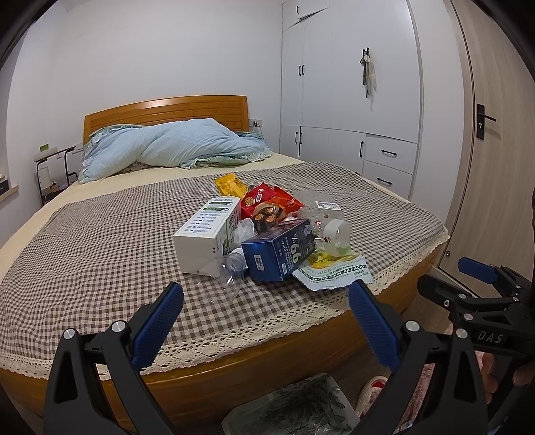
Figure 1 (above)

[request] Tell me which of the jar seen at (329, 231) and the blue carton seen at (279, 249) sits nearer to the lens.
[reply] the blue carton
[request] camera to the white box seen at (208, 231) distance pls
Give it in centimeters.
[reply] 32.5 cm
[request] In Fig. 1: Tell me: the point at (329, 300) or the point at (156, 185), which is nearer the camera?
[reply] the point at (329, 300)
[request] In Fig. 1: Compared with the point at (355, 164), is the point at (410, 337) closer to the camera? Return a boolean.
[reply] true
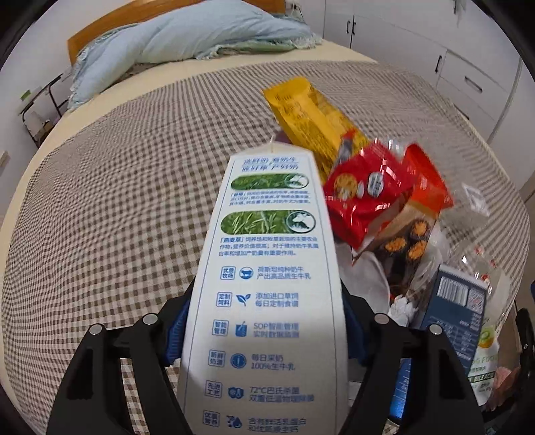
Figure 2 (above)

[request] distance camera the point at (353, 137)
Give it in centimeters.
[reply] 19.4 cm
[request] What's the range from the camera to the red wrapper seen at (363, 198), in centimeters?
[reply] 17.1 cm
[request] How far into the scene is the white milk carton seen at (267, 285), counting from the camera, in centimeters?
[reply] 9.4 cm
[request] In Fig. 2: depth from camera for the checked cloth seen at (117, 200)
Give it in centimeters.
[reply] 25.0 cm
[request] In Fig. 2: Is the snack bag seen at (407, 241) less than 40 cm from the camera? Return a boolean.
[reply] true
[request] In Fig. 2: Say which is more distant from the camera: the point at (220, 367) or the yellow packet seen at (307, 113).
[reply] the yellow packet seen at (307, 113)
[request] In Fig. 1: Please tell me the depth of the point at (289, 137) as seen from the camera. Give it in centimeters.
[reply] 222.7 cm
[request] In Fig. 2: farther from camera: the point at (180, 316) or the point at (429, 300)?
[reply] the point at (429, 300)
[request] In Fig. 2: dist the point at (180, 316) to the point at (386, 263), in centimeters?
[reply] 16.6 cm
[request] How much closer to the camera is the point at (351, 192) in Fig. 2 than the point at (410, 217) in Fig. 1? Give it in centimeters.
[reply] 40.8 cm
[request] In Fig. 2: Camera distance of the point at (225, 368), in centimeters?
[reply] 6.8 cm
